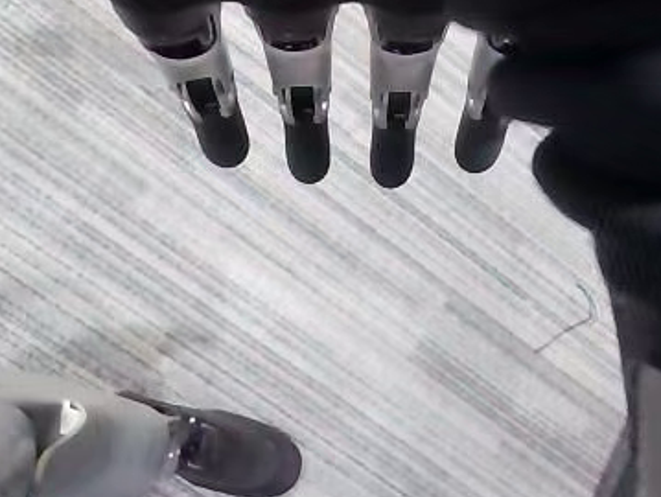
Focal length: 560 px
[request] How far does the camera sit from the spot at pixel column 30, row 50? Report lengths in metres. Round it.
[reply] ~0.57 m
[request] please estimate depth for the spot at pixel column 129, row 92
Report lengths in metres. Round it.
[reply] ~0.58 m
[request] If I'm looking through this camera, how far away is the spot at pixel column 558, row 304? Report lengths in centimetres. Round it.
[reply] ~61 cm
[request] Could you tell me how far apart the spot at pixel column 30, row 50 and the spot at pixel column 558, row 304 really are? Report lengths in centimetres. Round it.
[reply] ~59 cm
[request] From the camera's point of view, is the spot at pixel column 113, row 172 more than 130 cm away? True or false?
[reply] False
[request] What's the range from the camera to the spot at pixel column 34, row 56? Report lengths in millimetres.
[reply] ~569 mm
